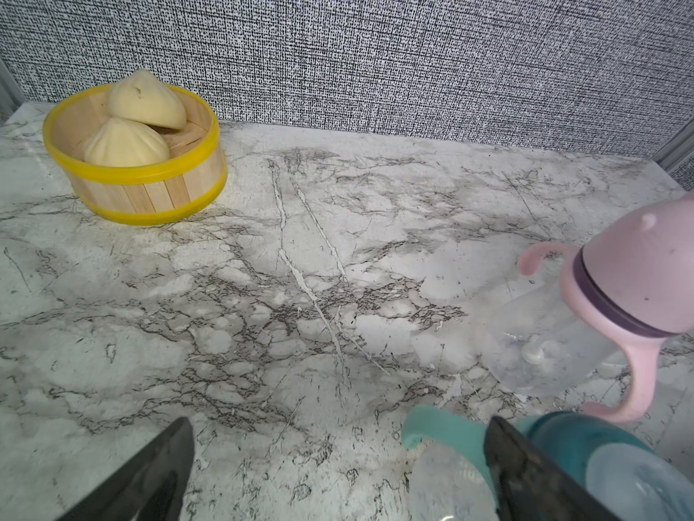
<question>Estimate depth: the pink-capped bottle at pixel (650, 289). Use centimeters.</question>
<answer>It's about 16.6cm away.</answer>
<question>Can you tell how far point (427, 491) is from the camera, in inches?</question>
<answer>It's 8.5in away.</answer>
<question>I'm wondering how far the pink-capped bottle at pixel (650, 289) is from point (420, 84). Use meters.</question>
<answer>I'd say 0.412m.</answer>
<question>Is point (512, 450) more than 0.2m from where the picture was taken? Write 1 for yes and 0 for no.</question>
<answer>0</answer>
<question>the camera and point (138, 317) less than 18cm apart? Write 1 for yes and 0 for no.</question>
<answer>0</answer>
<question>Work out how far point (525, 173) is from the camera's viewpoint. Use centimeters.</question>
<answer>Depth: 48.9cm.</answer>
